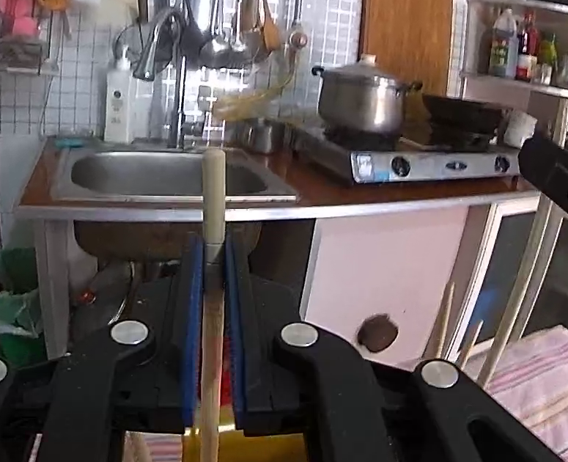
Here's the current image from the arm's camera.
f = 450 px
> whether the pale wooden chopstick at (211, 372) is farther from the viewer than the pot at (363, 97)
no
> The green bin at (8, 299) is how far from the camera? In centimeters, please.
99
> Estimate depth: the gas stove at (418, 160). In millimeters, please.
1136
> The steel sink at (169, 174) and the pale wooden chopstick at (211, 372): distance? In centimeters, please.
99
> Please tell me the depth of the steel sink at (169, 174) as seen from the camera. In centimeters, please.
106
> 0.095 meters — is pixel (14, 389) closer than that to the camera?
yes
